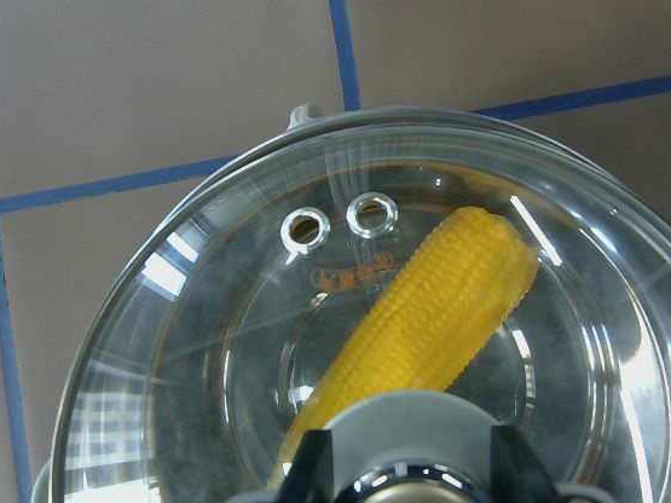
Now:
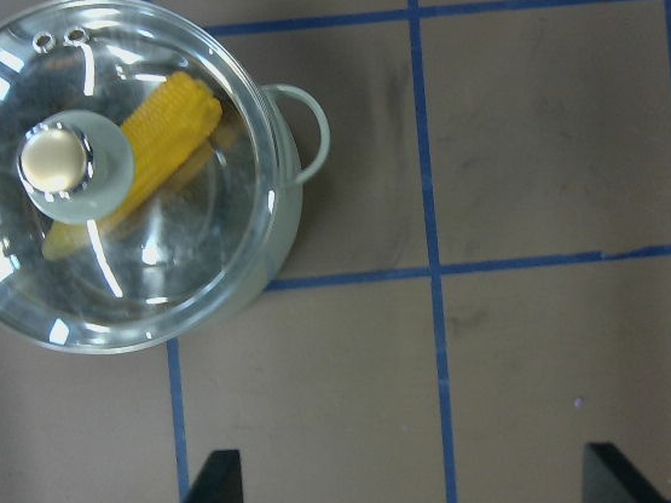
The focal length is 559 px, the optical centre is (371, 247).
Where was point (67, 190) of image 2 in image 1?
out of view
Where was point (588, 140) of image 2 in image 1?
out of view
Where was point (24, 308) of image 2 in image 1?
out of view
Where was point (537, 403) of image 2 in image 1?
out of view
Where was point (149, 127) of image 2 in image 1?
[438, 311]
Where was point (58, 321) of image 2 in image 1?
out of view
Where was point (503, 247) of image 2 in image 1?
out of view
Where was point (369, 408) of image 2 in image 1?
out of view
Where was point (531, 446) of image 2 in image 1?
out of view
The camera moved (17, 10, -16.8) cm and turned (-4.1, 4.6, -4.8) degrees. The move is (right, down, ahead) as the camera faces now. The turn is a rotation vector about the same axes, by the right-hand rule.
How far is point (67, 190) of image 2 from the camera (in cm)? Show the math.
Same point in image 1: out of view, so can't triangulate
Depth by eye ~ 30.8 cm
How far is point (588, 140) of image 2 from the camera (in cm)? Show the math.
Same point in image 1: out of view, so can't triangulate
Depth by eye ~ 50.2 cm
